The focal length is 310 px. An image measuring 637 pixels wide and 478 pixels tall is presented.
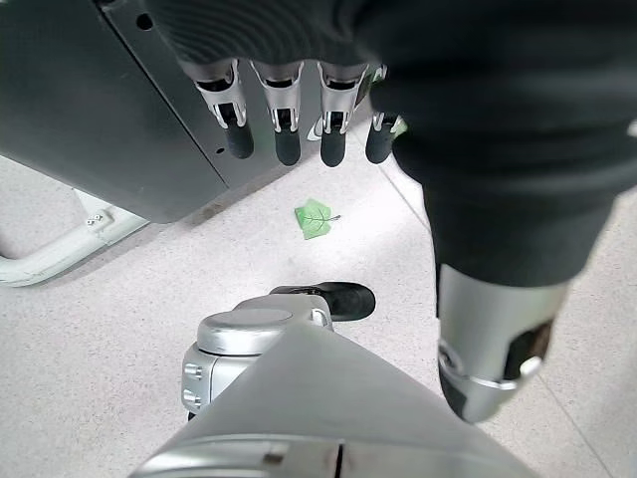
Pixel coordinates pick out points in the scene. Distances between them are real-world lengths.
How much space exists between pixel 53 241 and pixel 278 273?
39.8 cm

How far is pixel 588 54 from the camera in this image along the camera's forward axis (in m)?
0.041

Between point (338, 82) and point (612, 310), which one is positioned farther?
point (612, 310)

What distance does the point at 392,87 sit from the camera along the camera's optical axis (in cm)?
5.8

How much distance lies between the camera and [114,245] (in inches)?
22.86

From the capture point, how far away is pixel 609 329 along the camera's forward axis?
58.2 cm

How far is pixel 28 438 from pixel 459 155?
2.600 feet

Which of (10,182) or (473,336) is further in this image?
(10,182)

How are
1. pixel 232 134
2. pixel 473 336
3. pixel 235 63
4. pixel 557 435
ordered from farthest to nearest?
pixel 557 435 > pixel 232 134 > pixel 235 63 > pixel 473 336

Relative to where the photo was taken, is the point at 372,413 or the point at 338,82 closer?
the point at 372,413

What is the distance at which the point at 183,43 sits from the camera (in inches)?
3.20

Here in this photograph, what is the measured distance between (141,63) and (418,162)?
0.244 metres

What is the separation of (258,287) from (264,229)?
11.1 centimetres

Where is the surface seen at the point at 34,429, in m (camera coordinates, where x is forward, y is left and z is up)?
(0.535, 0.505, -0.299)

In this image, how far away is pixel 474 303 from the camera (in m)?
0.067

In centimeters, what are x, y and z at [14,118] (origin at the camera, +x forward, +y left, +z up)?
(21.2, 21.4, 9.6)

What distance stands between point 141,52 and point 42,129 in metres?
0.100

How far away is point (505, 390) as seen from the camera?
7.6cm

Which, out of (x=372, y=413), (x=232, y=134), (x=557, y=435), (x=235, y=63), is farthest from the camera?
(x=557, y=435)

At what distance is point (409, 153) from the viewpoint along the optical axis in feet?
0.205

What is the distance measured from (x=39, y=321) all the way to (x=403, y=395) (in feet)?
2.307

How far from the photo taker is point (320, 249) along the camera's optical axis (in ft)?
1.947

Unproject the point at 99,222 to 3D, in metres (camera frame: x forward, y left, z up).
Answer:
(0.515, 0.372, 0.057)
